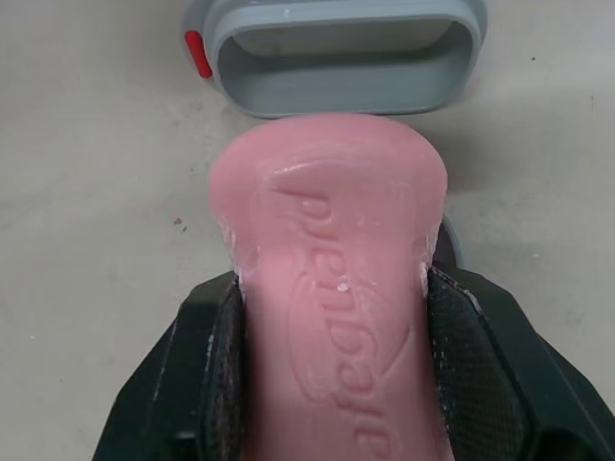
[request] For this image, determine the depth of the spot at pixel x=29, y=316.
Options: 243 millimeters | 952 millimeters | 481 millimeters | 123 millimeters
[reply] 123 millimeters
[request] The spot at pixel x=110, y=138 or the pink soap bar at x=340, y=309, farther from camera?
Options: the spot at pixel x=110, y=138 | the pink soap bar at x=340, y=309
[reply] the spot at pixel x=110, y=138
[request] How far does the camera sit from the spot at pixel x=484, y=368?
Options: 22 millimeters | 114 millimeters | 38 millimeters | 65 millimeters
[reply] 65 millimeters
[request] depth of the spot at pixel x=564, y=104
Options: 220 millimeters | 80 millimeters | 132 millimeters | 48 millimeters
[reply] 132 millimeters
